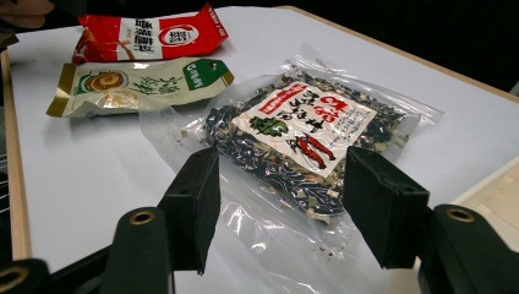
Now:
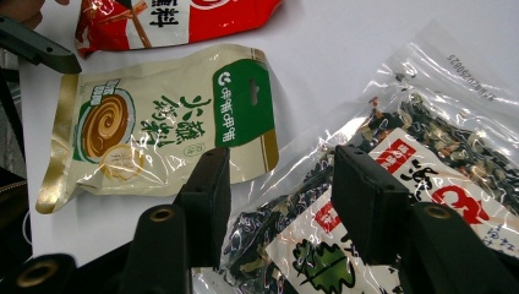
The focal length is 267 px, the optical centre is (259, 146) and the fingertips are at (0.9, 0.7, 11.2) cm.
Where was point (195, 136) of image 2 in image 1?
[173, 91]
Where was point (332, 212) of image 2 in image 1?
[269, 108]
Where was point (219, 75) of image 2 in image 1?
[187, 66]
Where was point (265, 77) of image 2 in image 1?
[219, 61]
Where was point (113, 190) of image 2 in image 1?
[112, 108]
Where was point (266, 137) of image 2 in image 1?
[225, 76]
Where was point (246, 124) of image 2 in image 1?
[209, 77]
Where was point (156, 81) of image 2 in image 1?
[140, 71]
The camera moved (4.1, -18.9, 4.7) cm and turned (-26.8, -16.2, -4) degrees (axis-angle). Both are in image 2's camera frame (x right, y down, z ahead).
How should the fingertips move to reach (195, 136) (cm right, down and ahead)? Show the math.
In image 1: (173, 91)
Lens distortion: small
With the camera's turn undone = (173, 91) rotated by (26.8, 16.2, 4) degrees = (251, -63)
Parallax in y = -63 − 136 = -199 px
Pixels from centre = -63 − 146 = -209 px
Depth = (focal length × move down − pixels from centre × move ahead) / parallax = (267 × (-18.9) − (-209) × 4.7) / (-199) = (-5046.3 − (-982.3)) / (-199) = -4064 / (-199) = 20.4 cm
Right of the camera = (x − centre x) × depth / focal length = (195 − 259) × 20.4 / 267 = -4.9 cm
Down from the camera = (y − centre y) × depth / focal length = (136 − 146) × 20.4 / 267 = -0.8 cm
Offset = (right, down, depth) − fingertips = (-4.9, -0.8, 20.4) − (0.9, 0.7, 11.2) = (-5.8, -1.5, 9.2) cm
Between the fingers? no
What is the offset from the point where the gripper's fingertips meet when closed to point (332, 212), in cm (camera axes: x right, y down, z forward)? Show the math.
In image 1: (269, 108)
Lens distortion: small
With the camera's turn undone = (269, 108) rotated by (26.8, 16.2, 4) degrees = (369, -44)
Parallax in y = -44 − 212 = -256 px
Pixels from centre = -44 − 146 = -190 px
Depth = (focal length × move down − pixels from centre × move ahead) / parallax = (267 × (-18.9) − (-190) × 4.7) / (-256) = (-5046.3 − (-893)) / (-256) = -4153.3 / (-256) = 16.2 cm
Right of the camera = (x − centre x) × depth / focal length = (332 − 259) × 16.2 / 267 = 4.4 cm
Down from the camera = (y − centre y) × depth / focal length = (212 − 146) × 16.2 / 267 = 4.0 cm
Offset = (right, down, depth) − fingertips = (4.4, 4.0, 16.2) − (0.9, 0.7, 11.2) = (3.5, 3.3, 5.0) cm
Between the fingers? no
